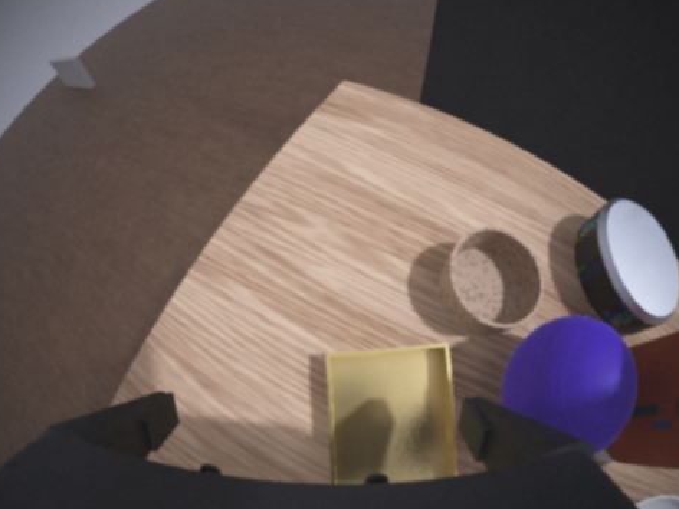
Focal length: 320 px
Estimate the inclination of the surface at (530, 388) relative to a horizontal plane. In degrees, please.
68
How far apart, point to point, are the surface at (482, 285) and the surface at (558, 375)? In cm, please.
7.4
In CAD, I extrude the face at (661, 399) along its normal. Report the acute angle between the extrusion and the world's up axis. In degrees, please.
90
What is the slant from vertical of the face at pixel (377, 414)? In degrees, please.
90
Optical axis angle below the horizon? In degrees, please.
65
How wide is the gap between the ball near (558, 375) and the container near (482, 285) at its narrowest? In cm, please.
0.6
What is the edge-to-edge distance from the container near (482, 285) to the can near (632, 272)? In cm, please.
4.3
